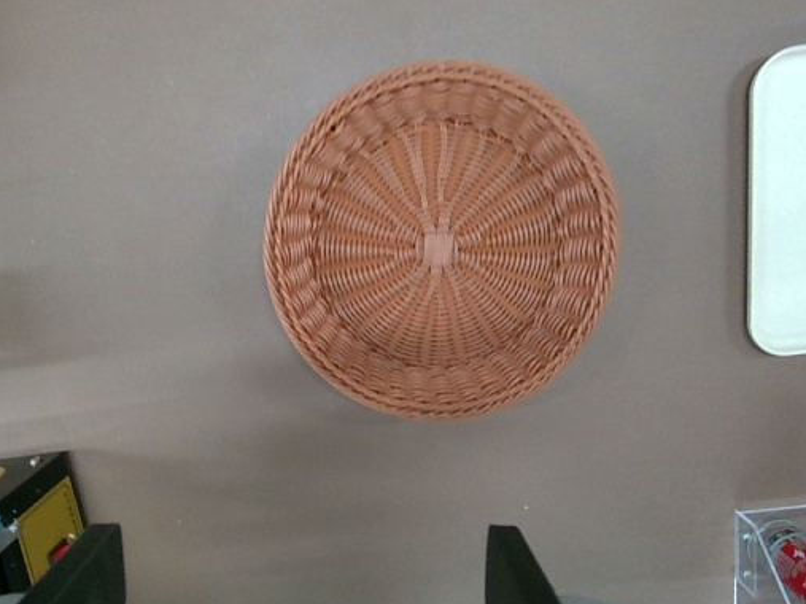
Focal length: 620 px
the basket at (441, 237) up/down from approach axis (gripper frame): 75 mm up.
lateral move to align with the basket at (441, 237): 90 mm to the right.
